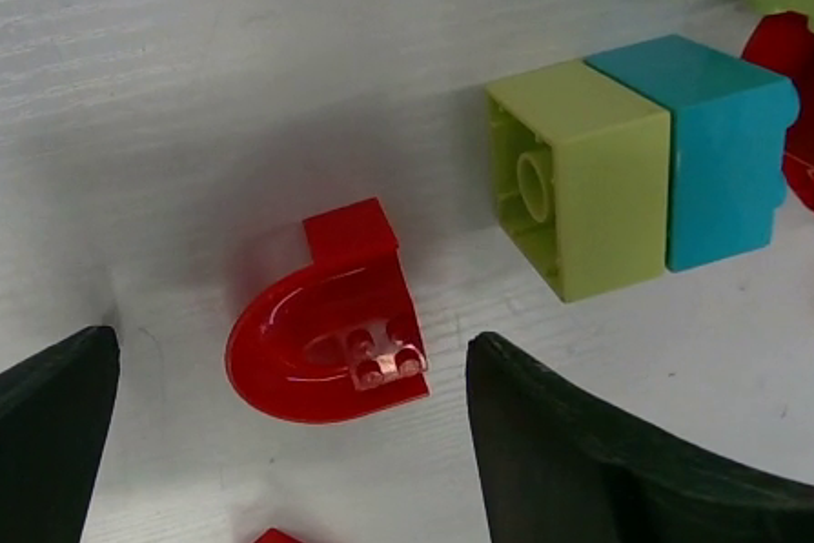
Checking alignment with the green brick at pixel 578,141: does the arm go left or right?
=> right
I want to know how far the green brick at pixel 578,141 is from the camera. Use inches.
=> 4.4
